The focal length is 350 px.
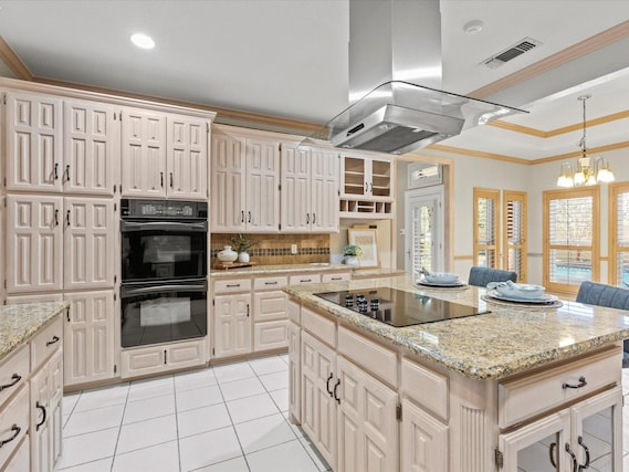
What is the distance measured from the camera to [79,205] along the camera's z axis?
3013 millimetres

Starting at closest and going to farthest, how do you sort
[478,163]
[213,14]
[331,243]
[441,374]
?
[441,374] → [213,14] → [331,243] → [478,163]

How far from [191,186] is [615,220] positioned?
6.41m

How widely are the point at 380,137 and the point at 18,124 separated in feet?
9.24

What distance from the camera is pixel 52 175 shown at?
9.62ft

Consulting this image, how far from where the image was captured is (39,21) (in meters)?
2.48

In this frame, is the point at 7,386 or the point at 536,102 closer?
the point at 7,386

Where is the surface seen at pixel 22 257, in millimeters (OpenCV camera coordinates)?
(-2278, 164, 2843)

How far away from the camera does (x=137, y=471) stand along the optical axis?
2032mm

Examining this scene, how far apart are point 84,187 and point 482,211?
578 centimetres

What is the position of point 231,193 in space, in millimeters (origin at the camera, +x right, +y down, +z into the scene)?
(-894, -457, 3846)

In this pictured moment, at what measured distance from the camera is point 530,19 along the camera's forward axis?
7.69ft

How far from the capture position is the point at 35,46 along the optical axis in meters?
2.80

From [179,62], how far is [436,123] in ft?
7.61

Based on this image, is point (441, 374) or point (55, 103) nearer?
point (441, 374)

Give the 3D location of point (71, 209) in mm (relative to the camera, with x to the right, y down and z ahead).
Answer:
(-2008, -220, 2990)

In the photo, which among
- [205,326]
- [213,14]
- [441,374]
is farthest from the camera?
[205,326]

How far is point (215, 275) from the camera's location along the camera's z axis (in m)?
3.53

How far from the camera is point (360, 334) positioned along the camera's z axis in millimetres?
1604

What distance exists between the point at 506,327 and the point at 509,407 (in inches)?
16.4

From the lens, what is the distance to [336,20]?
2.41m

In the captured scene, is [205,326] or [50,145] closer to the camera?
[50,145]

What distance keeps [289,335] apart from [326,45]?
2.23 meters
